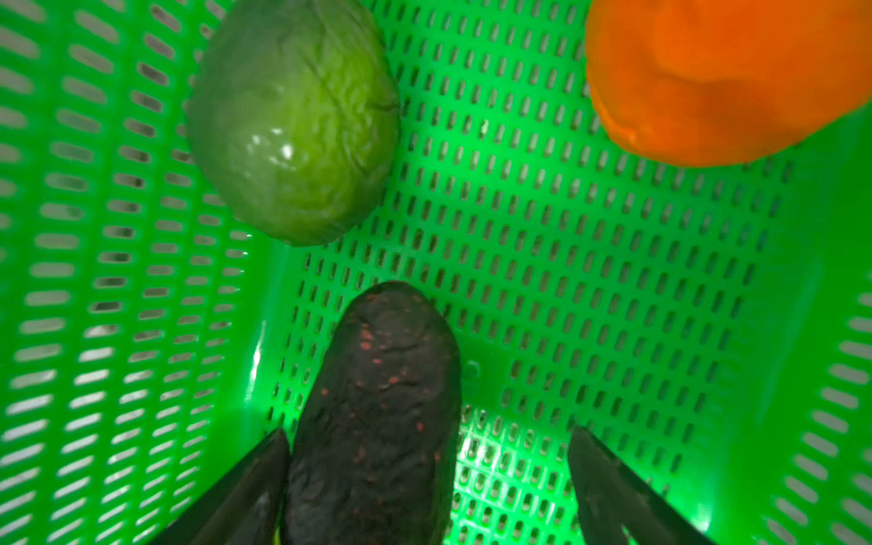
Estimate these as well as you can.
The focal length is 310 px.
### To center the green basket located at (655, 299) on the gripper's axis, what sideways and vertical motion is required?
Shift 8.5 cm right and 2.7 cm up.

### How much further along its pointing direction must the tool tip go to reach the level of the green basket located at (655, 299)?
3.3 cm from the fingertips.

